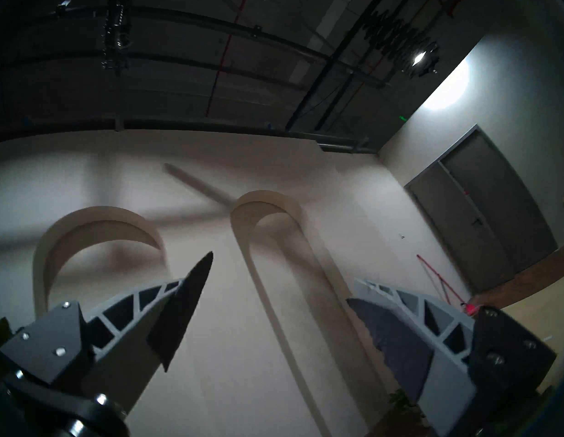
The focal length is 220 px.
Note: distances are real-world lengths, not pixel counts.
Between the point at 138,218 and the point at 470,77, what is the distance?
451.9cm

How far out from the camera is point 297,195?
2.25 m

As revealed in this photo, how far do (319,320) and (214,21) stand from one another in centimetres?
283.3

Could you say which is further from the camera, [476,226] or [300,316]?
[476,226]

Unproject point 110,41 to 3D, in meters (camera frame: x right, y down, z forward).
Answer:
(-1.541, -1.593, 1.532)

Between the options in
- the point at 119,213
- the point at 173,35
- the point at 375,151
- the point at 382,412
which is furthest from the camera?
the point at 375,151

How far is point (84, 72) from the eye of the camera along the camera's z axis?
2146mm

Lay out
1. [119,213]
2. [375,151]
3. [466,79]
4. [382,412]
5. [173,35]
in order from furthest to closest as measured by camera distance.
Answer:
[375,151], [466,79], [173,35], [382,412], [119,213]

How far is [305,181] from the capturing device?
8.034ft

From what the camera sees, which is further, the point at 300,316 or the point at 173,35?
the point at 173,35

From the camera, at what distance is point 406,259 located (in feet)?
9.12

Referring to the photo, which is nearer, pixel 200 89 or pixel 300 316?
pixel 300 316

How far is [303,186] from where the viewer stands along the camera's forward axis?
7.807 ft

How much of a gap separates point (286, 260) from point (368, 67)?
15.382 ft

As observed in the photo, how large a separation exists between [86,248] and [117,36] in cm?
182.1

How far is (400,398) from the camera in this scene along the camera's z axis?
4.555 ft

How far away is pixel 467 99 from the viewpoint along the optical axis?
279.8 centimetres

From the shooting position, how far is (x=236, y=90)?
385.4cm

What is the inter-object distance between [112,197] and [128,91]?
98.77 inches

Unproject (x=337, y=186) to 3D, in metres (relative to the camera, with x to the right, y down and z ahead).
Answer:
(0.670, -0.381, 2.677)

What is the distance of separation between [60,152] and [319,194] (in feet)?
7.74

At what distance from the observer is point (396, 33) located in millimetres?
1782

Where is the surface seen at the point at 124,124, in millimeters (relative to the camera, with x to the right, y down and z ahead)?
(-1383, -824, 1746)
